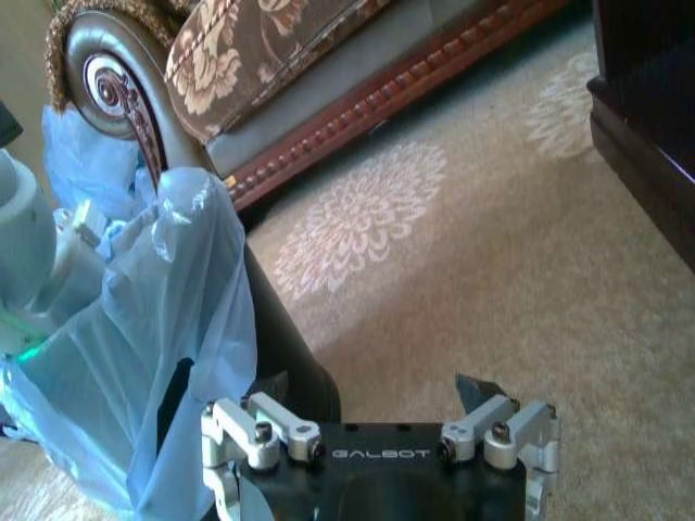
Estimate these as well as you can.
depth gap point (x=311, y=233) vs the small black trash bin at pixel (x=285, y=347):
19.4 inches
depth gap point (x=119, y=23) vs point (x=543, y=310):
20.2 inches
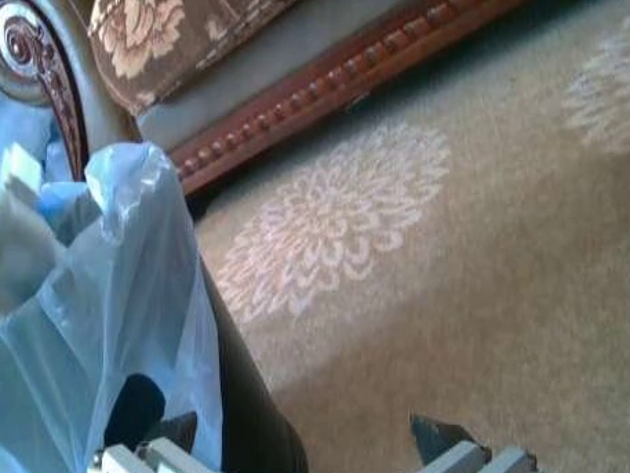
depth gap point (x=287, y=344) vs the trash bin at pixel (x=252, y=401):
8.4 inches
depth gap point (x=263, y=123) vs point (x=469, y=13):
5.4 inches
